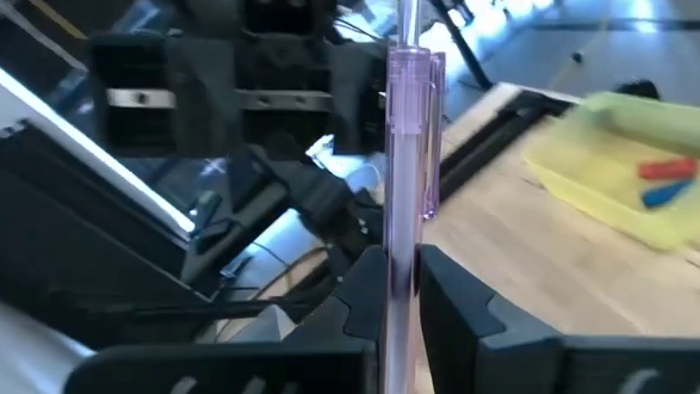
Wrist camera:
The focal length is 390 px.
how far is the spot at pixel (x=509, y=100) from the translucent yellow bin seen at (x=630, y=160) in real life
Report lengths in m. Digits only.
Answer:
0.261
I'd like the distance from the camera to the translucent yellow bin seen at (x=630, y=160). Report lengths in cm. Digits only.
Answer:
43.9
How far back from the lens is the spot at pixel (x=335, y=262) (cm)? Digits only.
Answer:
64.5
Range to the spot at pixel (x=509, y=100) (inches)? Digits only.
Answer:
26.1
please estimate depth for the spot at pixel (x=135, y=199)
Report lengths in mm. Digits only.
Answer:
3178
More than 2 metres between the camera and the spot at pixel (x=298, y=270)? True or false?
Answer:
False
